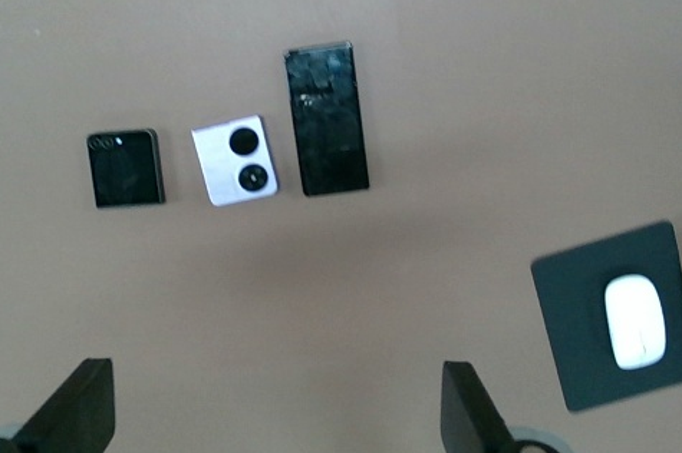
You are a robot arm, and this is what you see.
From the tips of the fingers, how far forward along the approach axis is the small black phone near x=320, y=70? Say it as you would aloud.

Forty-two centimetres.

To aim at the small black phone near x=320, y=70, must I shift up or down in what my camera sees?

Up.

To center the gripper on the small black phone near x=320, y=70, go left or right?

Right.

